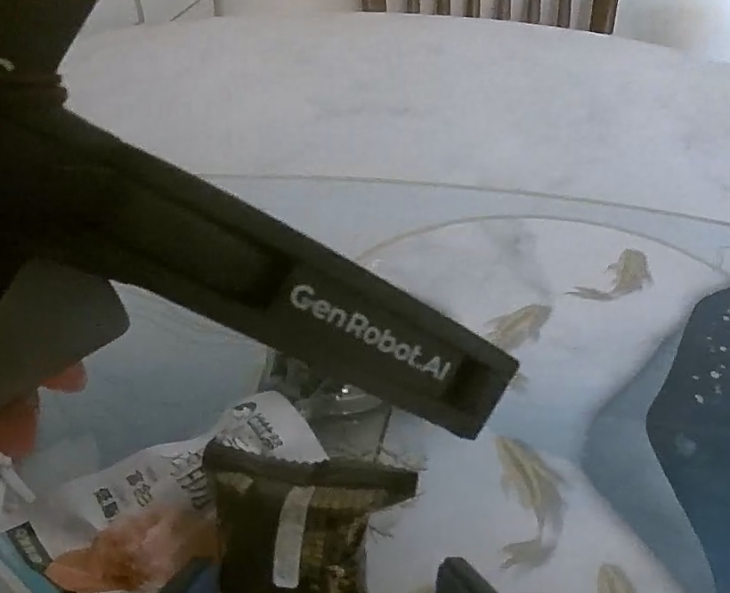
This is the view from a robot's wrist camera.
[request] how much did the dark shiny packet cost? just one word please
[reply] unknown
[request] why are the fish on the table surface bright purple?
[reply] they aren't purple, they're a golden yellowish colour.
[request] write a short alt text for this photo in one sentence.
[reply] a dark genrobot.ai gripper arm reaches over a table decorated with fish, with a couple of packets near the bottom.
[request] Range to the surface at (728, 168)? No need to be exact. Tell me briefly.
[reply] It's 0.37 metres away.
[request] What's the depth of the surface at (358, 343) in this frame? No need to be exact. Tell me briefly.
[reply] Around 0.12 metres.
